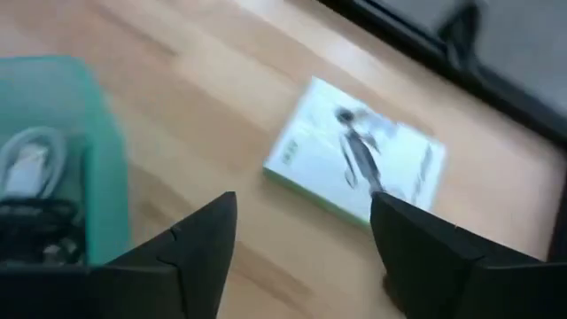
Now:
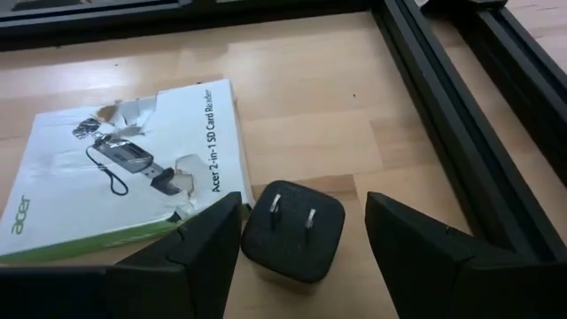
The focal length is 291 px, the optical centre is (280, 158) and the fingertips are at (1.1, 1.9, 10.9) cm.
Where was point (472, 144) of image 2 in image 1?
out of view
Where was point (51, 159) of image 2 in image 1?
[318, 124]
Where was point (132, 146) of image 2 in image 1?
[369, 155]
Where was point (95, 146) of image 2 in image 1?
[346, 136]
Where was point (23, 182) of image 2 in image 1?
[297, 131]
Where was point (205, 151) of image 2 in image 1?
[410, 195]
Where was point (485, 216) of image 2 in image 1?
out of view
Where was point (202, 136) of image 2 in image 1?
[412, 181]
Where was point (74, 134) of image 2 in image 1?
[336, 115]
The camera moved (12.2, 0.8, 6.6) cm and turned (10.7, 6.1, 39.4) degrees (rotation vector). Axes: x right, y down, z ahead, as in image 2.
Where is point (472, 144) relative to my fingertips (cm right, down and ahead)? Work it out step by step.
In image 1: out of view, so can't triangulate
Estimated depth ≈ 14.1 cm
Right of the camera = (x − centre x) × depth / focal length = (472 − 280) × 14.1 / 291 = 9.3 cm
Down from the camera = (y − centre y) × depth / focal length = (144 − 158) × 14.1 / 291 = -0.7 cm
Offset = (right, down, depth) − fingertips = (9.3, -0.7, 14.1) − (1.1, 1.9, 10.9) = (8.2, -2.6, 3.2) cm
Between the fingers? no
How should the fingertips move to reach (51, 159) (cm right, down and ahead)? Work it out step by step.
In image 1: (318, 124)
Lens distortion: small
Corrected for the turn = (318, 124) rotated by (-10.7, -6.1, -39.4) degrees = (277, 169)
Shift in x = 277 − 51 = 226 px
Pixels from centre = 277 − 280 = -3 px
Depth = (focal length × move right − pixels from centre × move ahead) / shift = (291 × 12.2 − (-3) × 6.6) / 226 = (3550.2 − (-19.8)) / 226 = 3570 / 226 = 15.8 cm
Right of the camera ≈ -12.6 cm
Down from the camera ≈ 0.1 cm
Offset = (right, down, depth) − fingertips = (-12.6, 0.1, 15.8) − (1.1, 1.9, 10.9) = (-13.7, -1.8, 4.9) cm
Between the fingers? no
